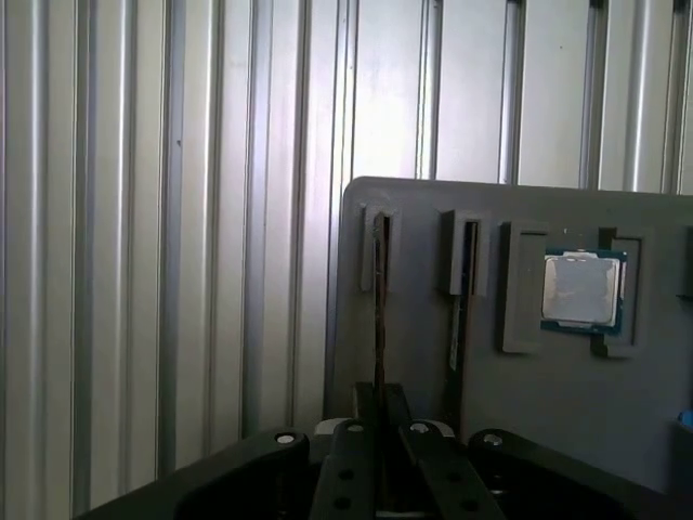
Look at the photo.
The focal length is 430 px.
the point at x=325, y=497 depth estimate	8.2 cm
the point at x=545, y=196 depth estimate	19.3 cm
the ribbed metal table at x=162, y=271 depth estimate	19.8 cm
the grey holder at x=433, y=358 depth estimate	19.5 cm
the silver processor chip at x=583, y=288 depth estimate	18.6 cm
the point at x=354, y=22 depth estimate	19.8 cm
